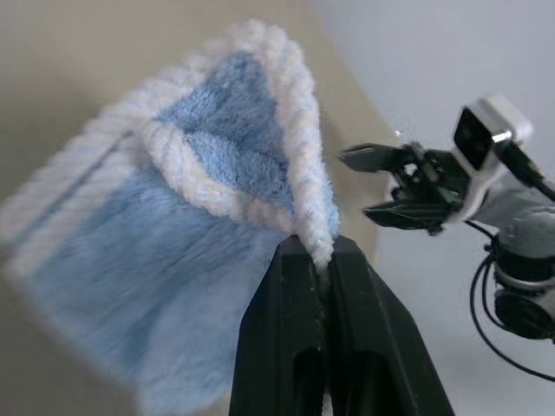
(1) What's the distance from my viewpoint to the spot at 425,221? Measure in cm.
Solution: 27.9 cm
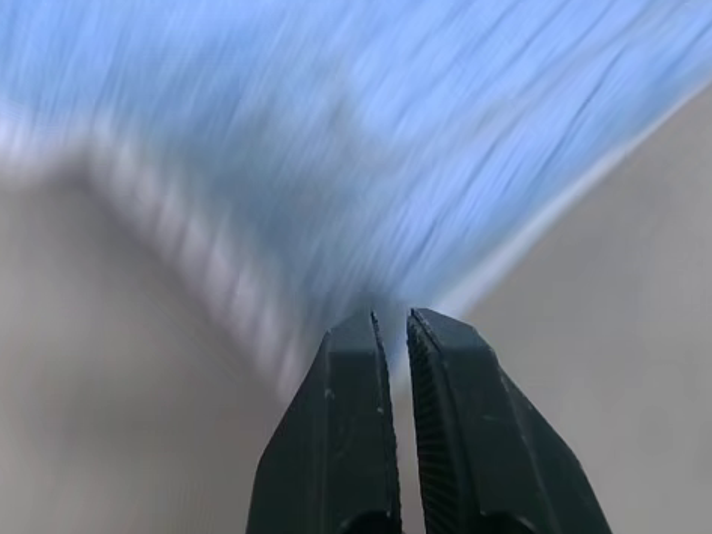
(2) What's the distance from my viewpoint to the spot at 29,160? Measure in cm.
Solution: 12.2 cm
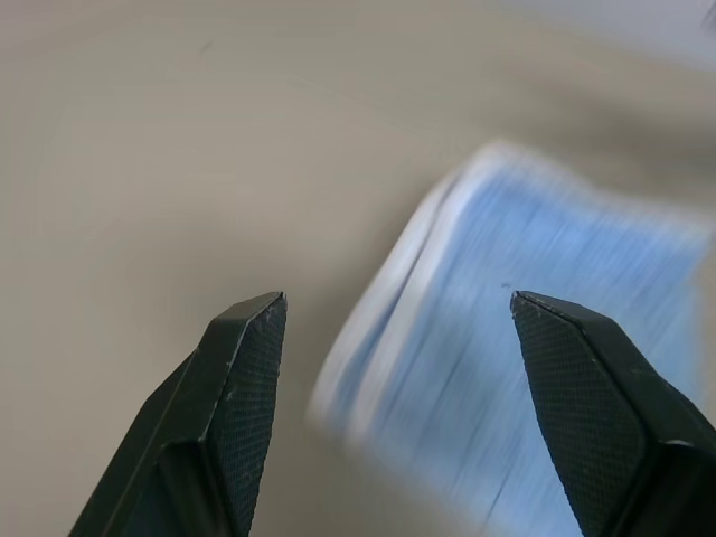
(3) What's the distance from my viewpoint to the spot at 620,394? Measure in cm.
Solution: 6.3 cm
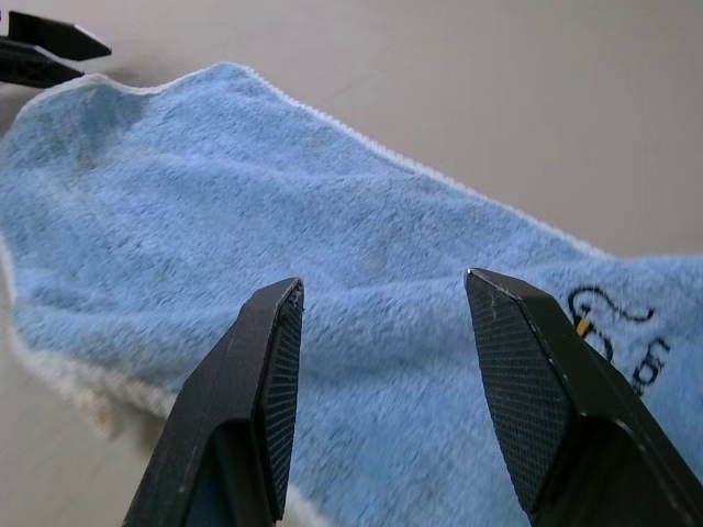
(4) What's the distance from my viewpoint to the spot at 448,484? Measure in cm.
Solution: 14.0 cm
